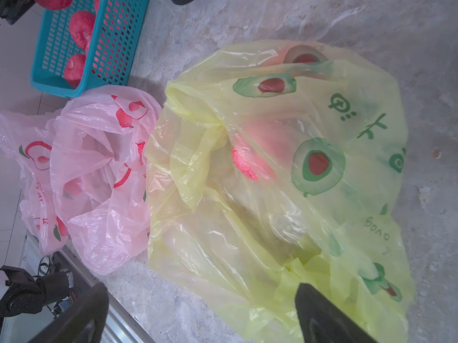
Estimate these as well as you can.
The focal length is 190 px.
Operator: Relative to the hand, does the yellow plastic bag near [306, 184] fall on the left or right?
Robot: Right.
Operator: Where along the depth axis is the yellow plastic bag near [306, 184], counting from the camera?
Robot: 14.8cm.
Operator: Give the up/down error between the gripper's forward axis and the yellow plastic bag near [306, 184], measured in the wrist camera view.
Robot: 2.0cm up.
